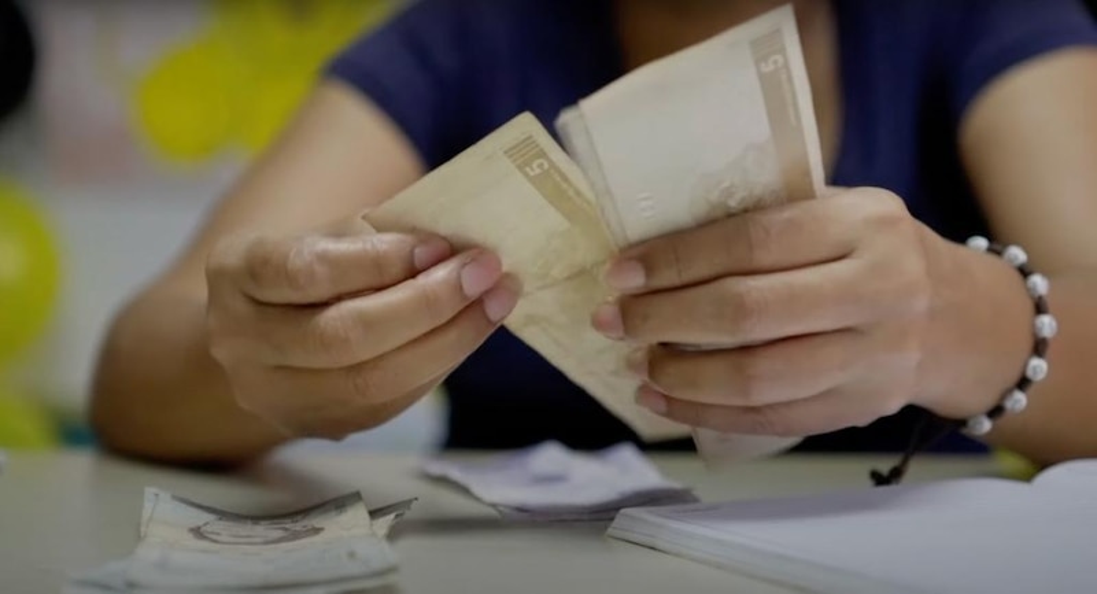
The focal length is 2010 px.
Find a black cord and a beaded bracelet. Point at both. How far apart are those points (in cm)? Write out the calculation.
Black cord: at (915, 447), depth ≈ 59.6 cm
Beaded bracelet: at (1022, 384), depth ≈ 57.0 cm
Gap across the image ≈ 3.2 cm
Depth gap = 59.6 - 57.0 = 2.6 cm
Distance = √(gap across the image² + depth gap²) = √(3.2² + 2.6²) = 4.1 cm
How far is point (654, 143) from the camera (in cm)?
50.1
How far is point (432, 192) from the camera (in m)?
0.516
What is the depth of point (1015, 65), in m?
0.701
